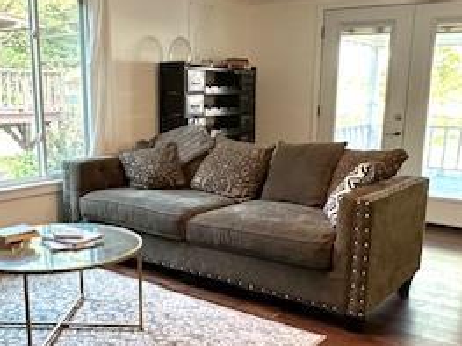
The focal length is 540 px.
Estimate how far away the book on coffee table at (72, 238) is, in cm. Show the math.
Edges: (43, 240), (102, 238)
True size ≈ 31.5 cm
Size in pixels = √((102 - 43)² + (240 - 238)²) = 59 px
Distance = focal length × true size / size in pixels = 540 × 31.5 / 59 = 288.3 cm
